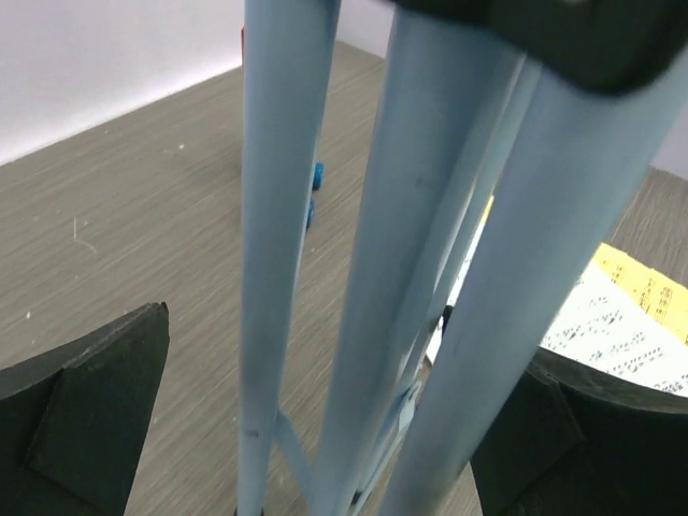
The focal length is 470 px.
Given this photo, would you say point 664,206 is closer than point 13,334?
No

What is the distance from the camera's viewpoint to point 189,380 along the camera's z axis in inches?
13.16

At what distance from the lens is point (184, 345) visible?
0.354m

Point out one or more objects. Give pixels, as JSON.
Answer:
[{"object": "gathered tripod legs", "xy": [271, 269]}]

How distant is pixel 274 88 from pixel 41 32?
0.552 meters

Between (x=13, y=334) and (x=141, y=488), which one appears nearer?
(x=141, y=488)

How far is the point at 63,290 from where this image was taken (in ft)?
1.230

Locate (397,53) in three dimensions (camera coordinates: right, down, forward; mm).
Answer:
(7, -27, 63)

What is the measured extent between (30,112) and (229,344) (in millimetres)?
385

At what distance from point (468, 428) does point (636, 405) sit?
25mm

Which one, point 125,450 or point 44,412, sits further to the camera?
point 125,450

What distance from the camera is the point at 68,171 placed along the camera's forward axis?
19.01 inches

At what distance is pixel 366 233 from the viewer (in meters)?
0.080

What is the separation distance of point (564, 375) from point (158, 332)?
108 mm

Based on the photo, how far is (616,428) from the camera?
6.8 cm

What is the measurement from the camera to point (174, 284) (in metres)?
0.394

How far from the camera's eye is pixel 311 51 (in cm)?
7.0

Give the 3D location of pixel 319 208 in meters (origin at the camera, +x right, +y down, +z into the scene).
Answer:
(-0.026, -0.052, 0.488)
